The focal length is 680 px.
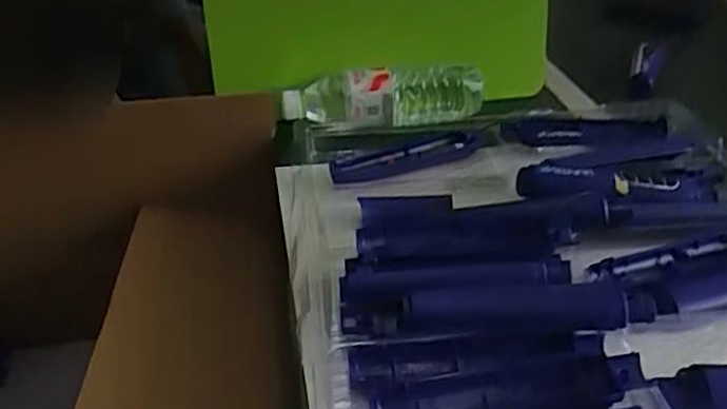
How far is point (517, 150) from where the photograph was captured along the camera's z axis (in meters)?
0.75

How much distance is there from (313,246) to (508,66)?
0.59m

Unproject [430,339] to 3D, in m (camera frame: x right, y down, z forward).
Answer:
(0.045, 0.090, 0.455)

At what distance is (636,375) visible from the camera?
16.58 inches

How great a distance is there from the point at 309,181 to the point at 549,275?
0.27 m

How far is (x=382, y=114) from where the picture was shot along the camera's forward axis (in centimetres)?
76.9

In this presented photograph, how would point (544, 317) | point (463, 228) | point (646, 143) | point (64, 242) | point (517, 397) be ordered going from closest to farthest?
1. point (517, 397)
2. point (544, 317)
3. point (463, 228)
4. point (646, 143)
5. point (64, 242)

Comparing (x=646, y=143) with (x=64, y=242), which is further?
(x=64, y=242)

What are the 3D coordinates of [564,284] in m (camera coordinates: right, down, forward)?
(0.144, 0.057, 0.491)

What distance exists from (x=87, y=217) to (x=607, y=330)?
0.60 m

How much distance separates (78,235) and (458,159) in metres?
0.46

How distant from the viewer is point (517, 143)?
2.471 ft

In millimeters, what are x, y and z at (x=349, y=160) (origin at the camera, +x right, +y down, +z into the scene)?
(-15, -45, 699)

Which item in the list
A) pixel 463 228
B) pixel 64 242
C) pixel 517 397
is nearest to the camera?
pixel 517 397

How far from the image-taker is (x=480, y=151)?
73.5cm

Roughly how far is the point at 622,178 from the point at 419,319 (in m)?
0.24

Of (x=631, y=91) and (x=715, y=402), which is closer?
(x=715, y=402)

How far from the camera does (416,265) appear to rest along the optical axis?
50.8 centimetres

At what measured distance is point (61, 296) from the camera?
0.85 metres

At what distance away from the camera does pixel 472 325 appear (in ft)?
1.52

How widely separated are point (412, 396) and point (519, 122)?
1.398 feet

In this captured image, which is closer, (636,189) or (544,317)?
(544,317)

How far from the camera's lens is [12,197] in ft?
2.86
